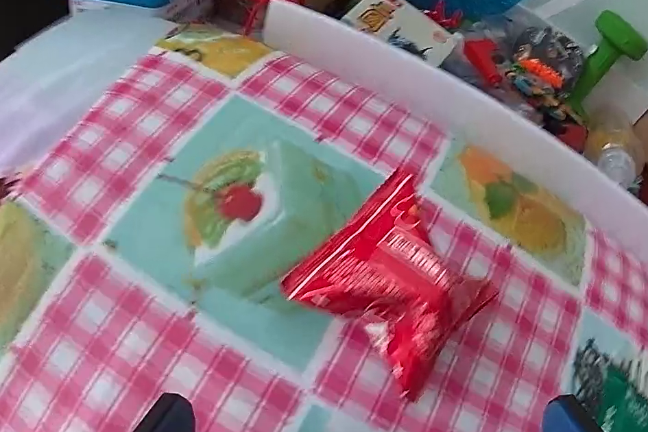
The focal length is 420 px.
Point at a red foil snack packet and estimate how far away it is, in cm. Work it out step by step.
Location: (395, 280)
Opposite edges: (341, 228), (458, 326)
Apparent size = sqrt((458 - 341)**2 + (326 - 228)**2) = 153 px
Physical size ~ 6.3 cm
Depth = focal length * physical size / apparent size = 420 * 6.3 / 153 = 17.3 cm
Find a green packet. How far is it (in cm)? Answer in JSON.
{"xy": [628, 411], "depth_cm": 22.4}
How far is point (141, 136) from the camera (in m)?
0.20
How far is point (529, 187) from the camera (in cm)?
27.2
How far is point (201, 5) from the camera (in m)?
0.36
